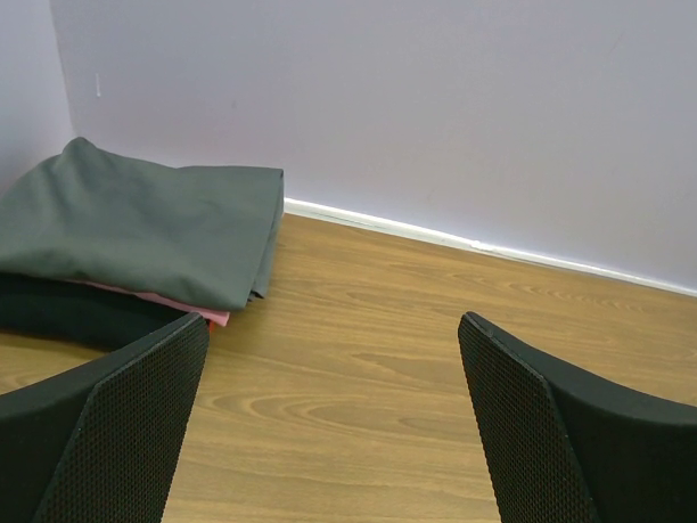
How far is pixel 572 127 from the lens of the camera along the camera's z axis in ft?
1.99

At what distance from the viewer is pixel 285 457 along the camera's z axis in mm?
403

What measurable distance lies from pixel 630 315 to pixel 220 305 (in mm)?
629

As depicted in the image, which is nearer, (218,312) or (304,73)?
(218,312)

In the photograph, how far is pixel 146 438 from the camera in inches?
4.15

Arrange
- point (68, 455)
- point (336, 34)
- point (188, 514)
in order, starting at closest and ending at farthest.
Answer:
point (68, 455)
point (188, 514)
point (336, 34)

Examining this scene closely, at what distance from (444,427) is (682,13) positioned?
542 mm

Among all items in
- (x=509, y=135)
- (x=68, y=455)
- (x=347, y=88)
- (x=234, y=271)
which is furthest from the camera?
(x=509, y=135)

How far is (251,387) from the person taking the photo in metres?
0.44

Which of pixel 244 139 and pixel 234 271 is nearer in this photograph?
pixel 234 271

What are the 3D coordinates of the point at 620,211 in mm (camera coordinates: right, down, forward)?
(428, -79, 696)

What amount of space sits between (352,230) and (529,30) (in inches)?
13.37

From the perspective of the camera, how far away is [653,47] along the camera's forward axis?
21.12 inches

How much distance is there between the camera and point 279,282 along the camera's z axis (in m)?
0.56

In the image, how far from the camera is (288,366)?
0.47 metres

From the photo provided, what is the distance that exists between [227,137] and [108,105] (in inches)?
6.27

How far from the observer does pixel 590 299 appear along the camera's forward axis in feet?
2.29

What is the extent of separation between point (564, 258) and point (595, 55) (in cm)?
33.2

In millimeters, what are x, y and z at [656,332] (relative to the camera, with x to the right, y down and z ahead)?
(475, 109, 678)

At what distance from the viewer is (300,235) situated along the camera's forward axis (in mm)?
631

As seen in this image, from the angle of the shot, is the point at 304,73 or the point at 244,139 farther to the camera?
the point at 244,139

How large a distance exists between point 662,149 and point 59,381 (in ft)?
2.48

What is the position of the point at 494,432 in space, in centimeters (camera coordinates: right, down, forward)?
(3.8, 4.4, 11.4)
